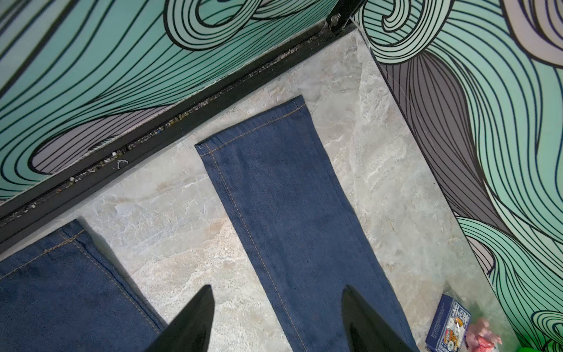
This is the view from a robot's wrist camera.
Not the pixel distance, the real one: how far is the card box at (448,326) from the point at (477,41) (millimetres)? approximately 421 millimeters
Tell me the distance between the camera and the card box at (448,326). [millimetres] approximately 345 millimeters
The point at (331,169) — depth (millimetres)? approximately 304 millimeters
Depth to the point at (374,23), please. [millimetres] approximately 339 millimeters
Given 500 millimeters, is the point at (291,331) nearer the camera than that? yes
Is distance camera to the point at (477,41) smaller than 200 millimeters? no
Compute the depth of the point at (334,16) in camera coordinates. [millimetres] approximately 358 millimeters
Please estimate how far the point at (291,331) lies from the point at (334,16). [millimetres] approximately 486 millimeters
